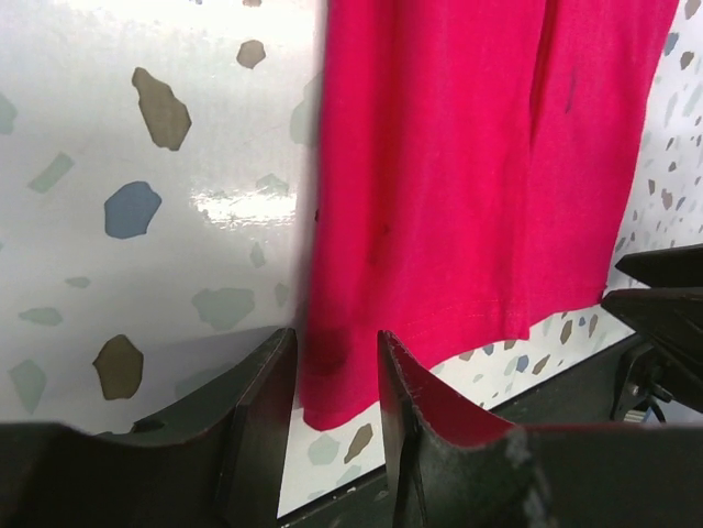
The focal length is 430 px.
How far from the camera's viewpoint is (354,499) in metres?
0.20

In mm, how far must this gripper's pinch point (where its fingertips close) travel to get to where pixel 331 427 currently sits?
43

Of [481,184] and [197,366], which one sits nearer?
[197,366]

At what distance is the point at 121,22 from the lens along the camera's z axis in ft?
0.31

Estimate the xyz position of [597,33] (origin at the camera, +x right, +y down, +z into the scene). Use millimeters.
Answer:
(108, -106, 192)

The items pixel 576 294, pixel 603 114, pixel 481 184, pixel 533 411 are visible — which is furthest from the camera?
pixel 533 411

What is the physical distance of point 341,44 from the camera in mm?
124

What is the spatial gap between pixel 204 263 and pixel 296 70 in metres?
0.06

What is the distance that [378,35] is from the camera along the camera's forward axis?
12.9 centimetres

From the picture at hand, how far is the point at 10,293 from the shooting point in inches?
3.88

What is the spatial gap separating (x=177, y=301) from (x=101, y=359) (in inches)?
0.96

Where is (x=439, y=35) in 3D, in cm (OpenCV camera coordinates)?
(2.5, -7.3, 13.3)

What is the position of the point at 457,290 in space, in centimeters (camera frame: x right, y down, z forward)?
(4.4, 1.0, 19.3)

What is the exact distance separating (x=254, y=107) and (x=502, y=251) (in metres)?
0.13

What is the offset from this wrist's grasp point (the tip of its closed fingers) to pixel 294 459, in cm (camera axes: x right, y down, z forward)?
(-1.8, 5.4, 2.5)

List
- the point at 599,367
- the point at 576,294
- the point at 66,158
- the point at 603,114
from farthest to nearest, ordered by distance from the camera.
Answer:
1. the point at 599,367
2. the point at 576,294
3. the point at 603,114
4. the point at 66,158

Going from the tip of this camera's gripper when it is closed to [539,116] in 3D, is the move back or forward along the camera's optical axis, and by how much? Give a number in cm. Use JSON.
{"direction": "forward", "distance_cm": 3.6}

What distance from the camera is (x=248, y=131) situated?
0.12 meters

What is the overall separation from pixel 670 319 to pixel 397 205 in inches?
7.42

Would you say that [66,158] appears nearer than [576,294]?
Yes

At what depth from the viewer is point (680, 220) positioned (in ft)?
1.19

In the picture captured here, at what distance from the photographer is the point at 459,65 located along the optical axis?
5.98 inches

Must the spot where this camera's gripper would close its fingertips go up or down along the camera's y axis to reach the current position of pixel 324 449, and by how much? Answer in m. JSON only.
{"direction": "down", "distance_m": 0.053}

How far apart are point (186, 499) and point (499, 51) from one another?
171mm

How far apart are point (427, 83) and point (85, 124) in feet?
0.32

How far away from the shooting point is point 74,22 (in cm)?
9.0
